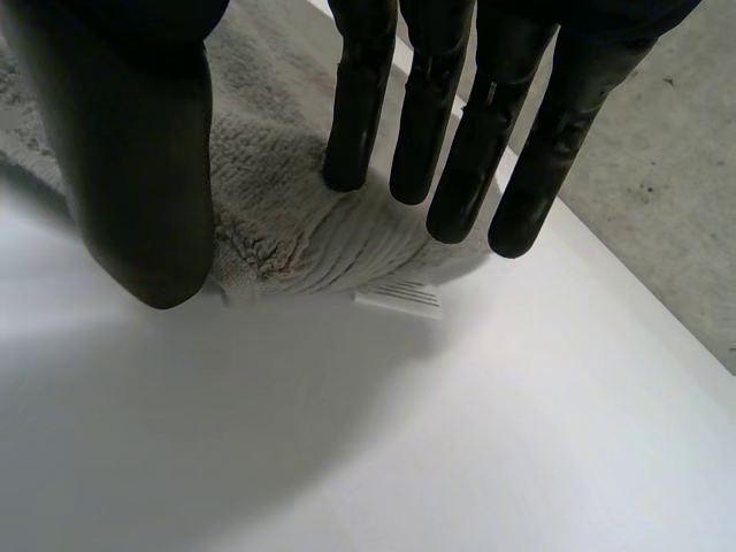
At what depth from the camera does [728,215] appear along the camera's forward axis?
0.481 m

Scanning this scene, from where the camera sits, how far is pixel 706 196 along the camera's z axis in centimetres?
49.0

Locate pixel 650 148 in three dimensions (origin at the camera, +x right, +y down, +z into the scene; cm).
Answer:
(32.9, -14.2, 51.6)

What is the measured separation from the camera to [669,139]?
1.653ft

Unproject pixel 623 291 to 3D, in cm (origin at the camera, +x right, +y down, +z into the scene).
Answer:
(25.5, 1.9, 44.2)

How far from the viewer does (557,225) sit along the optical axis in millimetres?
475

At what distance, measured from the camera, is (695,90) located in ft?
1.592

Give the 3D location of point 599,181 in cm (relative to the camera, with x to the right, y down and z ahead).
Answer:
(28.9, -11.2, 55.2)

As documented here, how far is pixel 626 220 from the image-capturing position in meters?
0.539

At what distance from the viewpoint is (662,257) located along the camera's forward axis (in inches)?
20.50

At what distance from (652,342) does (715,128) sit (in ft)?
0.892

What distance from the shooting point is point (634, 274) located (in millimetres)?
541

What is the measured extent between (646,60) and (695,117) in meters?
0.085

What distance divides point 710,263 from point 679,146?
13.5 cm

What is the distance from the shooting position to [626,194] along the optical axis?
53.6 centimetres
